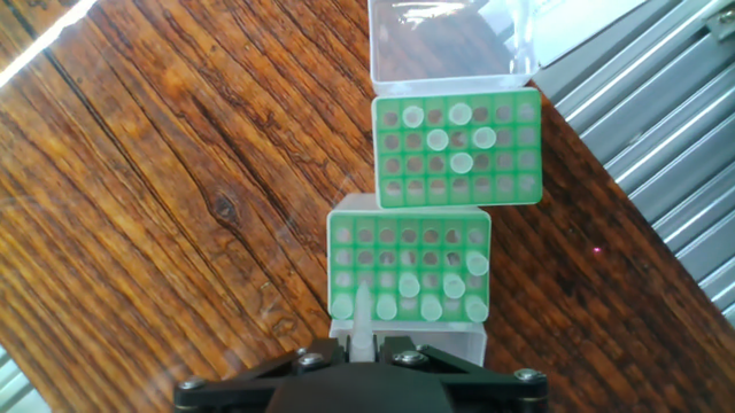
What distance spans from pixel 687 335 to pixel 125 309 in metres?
0.584

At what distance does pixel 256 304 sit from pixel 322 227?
0.108m

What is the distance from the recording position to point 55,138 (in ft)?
1.738

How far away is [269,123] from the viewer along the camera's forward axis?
20.55 inches

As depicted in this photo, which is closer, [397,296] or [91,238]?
[397,296]

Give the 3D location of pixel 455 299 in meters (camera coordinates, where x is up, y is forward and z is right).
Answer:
(-0.075, 0.392, 0.064)

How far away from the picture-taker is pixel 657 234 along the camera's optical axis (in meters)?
0.525

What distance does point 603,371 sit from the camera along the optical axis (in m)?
0.542

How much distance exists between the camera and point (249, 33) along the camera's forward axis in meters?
0.513

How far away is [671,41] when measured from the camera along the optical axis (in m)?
0.505

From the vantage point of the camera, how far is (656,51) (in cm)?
50.6

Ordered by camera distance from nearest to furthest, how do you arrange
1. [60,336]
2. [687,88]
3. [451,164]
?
[451,164], [687,88], [60,336]

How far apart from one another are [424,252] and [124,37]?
0.370 metres

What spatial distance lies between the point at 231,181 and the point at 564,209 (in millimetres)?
339

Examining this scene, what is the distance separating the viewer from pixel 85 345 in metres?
0.554

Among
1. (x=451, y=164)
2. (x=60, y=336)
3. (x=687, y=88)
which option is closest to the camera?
(x=451, y=164)

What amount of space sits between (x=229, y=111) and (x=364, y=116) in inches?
5.36

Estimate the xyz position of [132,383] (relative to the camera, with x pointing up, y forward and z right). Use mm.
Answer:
(-195, 559, -255)

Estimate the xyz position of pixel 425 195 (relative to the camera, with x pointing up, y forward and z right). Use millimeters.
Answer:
(4, 392, 41)

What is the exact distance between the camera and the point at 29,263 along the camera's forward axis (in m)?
0.545

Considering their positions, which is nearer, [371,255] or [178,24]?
[371,255]

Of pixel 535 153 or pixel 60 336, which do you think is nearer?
pixel 535 153

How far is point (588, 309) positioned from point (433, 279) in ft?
0.760
